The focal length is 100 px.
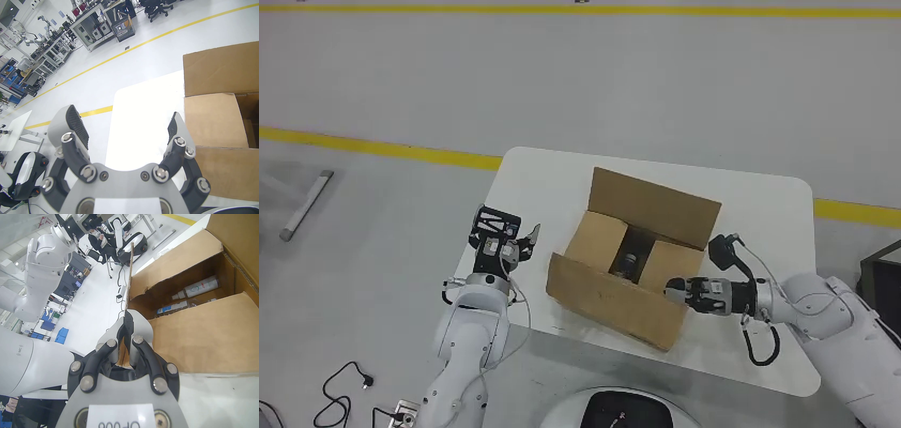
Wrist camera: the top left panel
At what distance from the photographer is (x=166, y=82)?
1.787ft

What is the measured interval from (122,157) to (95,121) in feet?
3.855

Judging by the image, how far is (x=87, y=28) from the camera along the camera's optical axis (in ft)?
9.130

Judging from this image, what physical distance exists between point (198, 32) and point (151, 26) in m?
1.191

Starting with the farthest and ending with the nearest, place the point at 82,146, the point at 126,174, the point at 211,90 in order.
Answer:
1. the point at 211,90
2. the point at 82,146
3. the point at 126,174

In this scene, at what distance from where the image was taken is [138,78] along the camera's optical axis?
155.4 centimetres

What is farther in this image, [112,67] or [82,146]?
[112,67]

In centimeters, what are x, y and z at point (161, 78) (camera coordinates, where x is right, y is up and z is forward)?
(21.4, 17.4, 57.4)

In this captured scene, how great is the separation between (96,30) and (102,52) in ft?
2.290

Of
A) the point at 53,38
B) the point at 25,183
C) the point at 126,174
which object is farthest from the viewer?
the point at 53,38

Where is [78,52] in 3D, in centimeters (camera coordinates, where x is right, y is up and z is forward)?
(-199.0, 234.9, 396.2)

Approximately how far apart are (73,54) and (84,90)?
3227mm

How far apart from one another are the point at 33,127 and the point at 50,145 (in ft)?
4.201

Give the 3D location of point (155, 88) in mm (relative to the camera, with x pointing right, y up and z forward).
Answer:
(170, 114, 562)

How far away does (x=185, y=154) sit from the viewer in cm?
7.9

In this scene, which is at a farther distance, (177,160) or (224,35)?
(224,35)

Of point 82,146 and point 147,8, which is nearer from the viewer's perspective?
point 82,146

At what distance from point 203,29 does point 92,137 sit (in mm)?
2401

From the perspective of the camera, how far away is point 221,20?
4.351ft

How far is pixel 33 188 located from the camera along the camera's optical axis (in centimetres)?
120.8

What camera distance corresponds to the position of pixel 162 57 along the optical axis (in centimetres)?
154.4

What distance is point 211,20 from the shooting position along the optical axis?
1.424m

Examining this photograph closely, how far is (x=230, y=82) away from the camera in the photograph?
0.235m
